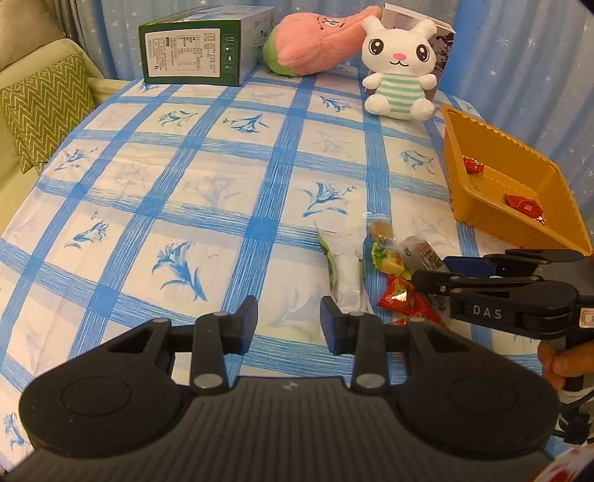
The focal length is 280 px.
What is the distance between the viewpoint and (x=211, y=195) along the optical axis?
28.4 centimetres

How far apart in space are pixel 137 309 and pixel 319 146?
11.19 inches

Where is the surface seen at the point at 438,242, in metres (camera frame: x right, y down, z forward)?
(0.165, 0.008, 0.277)

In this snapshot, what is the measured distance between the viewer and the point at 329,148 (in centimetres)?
34.6

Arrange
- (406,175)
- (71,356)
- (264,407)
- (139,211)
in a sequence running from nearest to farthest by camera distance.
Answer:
(264,407), (71,356), (139,211), (406,175)

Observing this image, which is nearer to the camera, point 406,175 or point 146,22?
point 406,175

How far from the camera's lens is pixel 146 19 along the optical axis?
2.340 ft

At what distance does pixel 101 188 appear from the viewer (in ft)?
0.91

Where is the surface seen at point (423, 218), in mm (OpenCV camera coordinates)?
(155, -19, 295)

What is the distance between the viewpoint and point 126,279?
218 millimetres

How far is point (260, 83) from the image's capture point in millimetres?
452

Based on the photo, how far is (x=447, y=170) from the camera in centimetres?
33.5

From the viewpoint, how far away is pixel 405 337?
0.09 m

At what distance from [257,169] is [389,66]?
0.28 meters

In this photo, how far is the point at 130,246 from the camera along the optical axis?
0.24 m

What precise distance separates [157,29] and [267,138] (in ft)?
1.04

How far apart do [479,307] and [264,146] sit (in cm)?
29.4

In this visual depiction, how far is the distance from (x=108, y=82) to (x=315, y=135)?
1087 mm

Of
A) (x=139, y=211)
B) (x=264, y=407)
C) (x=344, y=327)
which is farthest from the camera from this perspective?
(x=139, y=211)

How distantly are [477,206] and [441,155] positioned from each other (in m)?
0.15

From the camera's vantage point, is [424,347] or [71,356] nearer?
[424,347]

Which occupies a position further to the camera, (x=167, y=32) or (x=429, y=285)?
(x=167, y=32)

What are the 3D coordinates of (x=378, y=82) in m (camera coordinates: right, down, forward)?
(0.143, -0.247, 0.386)
